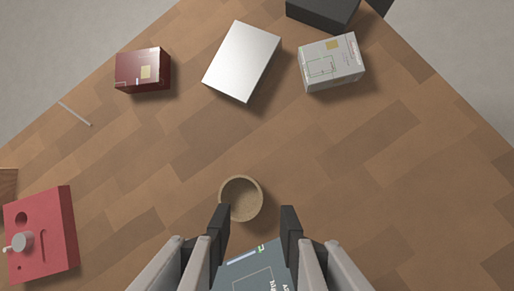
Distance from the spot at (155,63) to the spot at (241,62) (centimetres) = 12.8
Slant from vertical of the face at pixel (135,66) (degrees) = 90
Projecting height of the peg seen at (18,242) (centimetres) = 1.0
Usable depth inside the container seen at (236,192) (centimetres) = 2.1
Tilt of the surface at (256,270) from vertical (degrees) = 56
